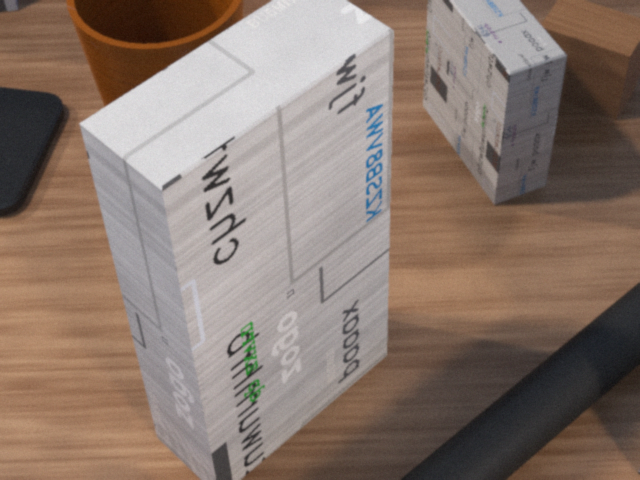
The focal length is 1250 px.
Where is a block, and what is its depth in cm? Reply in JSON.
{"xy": [596, 55], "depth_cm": 57.7}
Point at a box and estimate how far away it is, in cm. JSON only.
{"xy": [253, 226], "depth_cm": 38.6}
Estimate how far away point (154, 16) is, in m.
0.56
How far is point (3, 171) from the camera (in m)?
0.58
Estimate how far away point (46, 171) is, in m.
0.59
